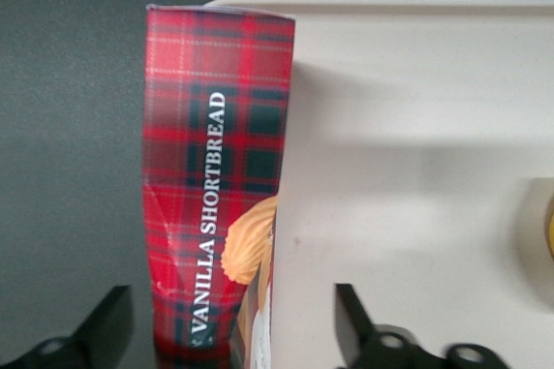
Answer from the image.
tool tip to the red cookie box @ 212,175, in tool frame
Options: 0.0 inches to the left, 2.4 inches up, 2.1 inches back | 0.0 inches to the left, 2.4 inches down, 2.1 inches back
0.0 inches to the left, 2.4 inches up, 2.1 inches back
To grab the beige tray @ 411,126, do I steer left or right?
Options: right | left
right
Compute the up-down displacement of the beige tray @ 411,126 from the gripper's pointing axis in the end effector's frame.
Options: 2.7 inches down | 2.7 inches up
2.7 inches up
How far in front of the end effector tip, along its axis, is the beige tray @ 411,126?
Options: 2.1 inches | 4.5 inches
2.1 inches
